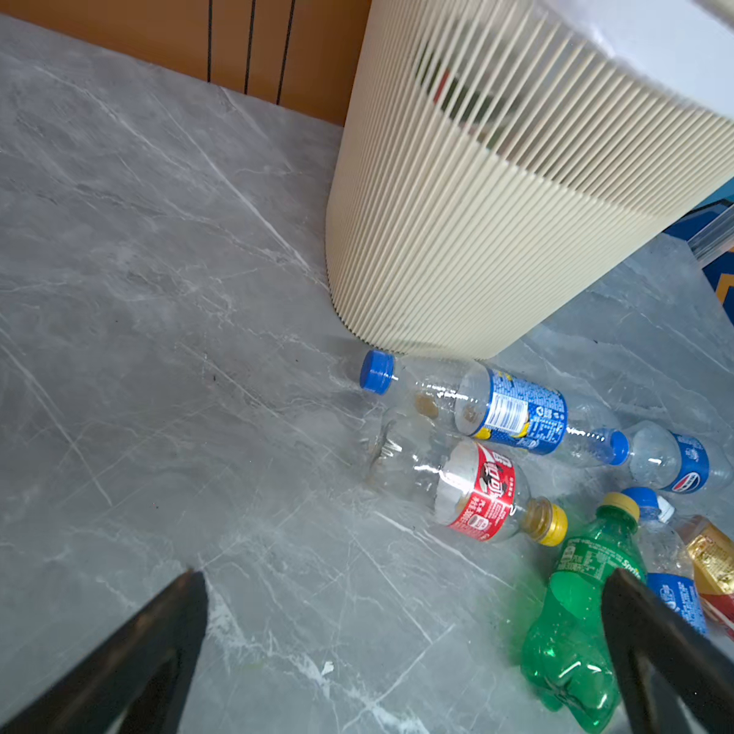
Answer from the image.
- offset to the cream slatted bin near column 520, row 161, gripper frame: 2.4 inches to the right, 3.1 inches up and 6.5 inches forward
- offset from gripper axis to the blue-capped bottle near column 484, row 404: 2.5 inches to the right and 3.3 inches down
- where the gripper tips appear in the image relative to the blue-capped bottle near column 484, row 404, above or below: below
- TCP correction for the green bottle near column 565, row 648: 4.2 inches to the right and 7.5 inches down
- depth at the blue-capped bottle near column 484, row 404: 12.6 inches
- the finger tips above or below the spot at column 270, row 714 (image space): above
